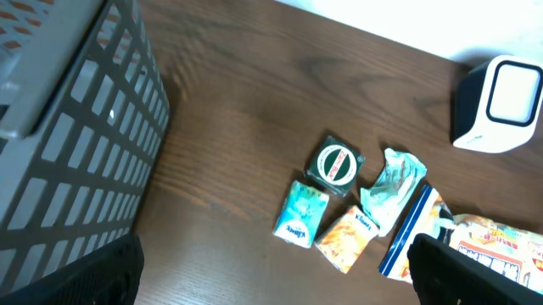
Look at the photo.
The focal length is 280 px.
**Question:** position of the soft green-and-white packet wrt camera, x right, y down, z forward, units cm?
**Answer:** (14.5, 6.1, 36.2)

